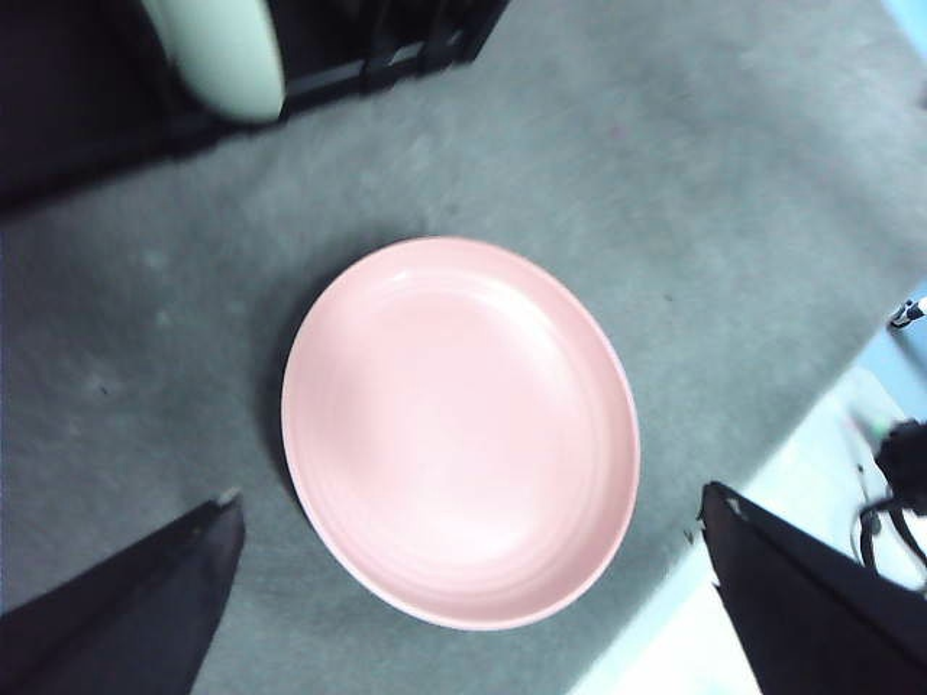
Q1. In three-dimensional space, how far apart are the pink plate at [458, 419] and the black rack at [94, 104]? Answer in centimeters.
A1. They're about 24.9 centimeters apart.

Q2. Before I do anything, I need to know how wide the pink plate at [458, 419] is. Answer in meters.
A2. Approximately 0.200 meters.

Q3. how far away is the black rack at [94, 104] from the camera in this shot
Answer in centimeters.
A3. 33.8 centimeters or so.

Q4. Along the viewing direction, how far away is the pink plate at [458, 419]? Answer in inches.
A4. 14.2 inches from the camera.

